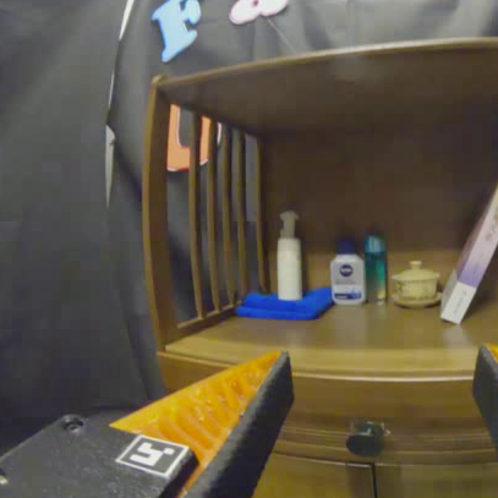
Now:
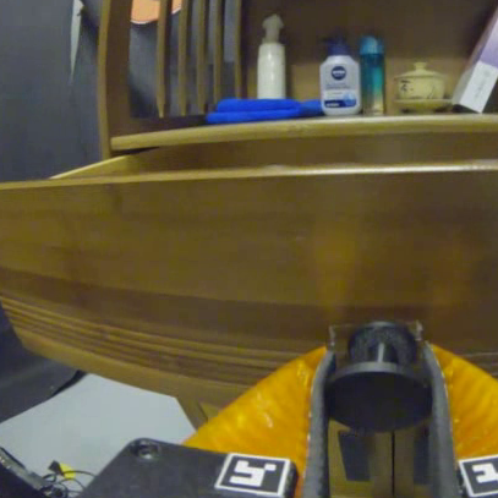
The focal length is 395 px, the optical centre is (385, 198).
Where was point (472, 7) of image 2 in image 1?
[463, 199]
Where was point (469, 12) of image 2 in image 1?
[460, 202]
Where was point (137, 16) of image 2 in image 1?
[171, 164]
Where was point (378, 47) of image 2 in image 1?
[380, 245]
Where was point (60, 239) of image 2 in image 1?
hidden
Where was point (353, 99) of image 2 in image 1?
[358, 293]
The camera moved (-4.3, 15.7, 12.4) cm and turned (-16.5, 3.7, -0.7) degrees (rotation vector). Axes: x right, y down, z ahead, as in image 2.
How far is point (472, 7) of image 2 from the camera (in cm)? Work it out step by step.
Same point in image 1: (463, 199)
Lens distortion: too large to triangulate
Depth: about 55.6 cm
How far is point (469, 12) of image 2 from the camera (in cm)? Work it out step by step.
Same point in image 1: (460, 202)
Lens distortion: too large to triangulate
Depth: about 55.9 cm
